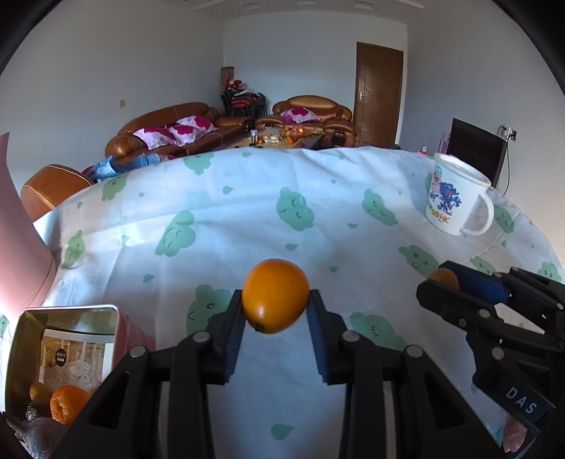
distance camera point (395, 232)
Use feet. 0.8
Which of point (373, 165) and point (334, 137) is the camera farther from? point (334, 137)
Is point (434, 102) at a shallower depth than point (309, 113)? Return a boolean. true
